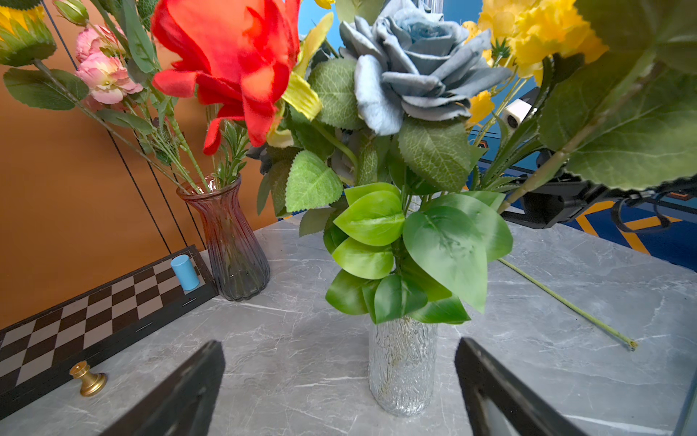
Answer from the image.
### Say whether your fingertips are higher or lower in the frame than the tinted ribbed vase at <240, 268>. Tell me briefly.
In the frame, the fingertips appear lower than the tinted ribbed vase at <240, 268>.

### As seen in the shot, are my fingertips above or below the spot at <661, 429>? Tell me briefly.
In the shot, the fingertips are above the spot at <661, 429>.

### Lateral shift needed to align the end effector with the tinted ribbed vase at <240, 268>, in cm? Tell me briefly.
Close to 19 cm left.

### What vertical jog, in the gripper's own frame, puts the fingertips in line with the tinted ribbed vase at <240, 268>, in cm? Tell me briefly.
Shift 20 cm down.

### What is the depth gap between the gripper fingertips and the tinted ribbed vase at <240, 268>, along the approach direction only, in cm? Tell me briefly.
Something like 30 cm.

